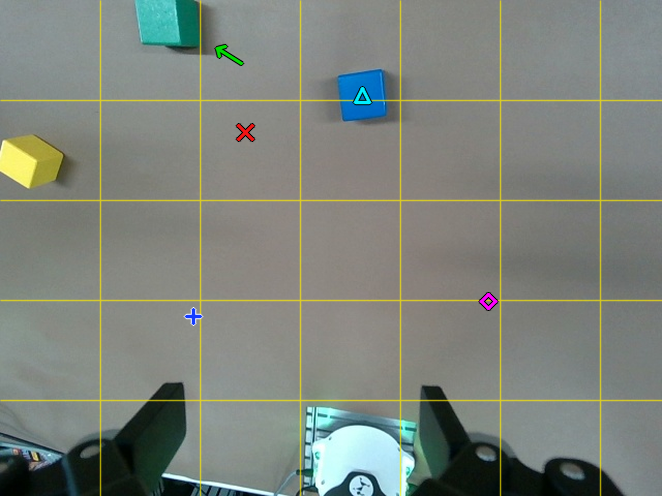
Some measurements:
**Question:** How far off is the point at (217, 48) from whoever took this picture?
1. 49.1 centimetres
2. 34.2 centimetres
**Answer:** 1

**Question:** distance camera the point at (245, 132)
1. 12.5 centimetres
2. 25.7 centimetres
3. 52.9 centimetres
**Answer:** 3

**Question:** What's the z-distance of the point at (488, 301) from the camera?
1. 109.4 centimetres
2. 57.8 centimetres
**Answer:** 2

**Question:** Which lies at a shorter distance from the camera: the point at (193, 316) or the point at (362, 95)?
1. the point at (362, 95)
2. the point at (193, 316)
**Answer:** 1

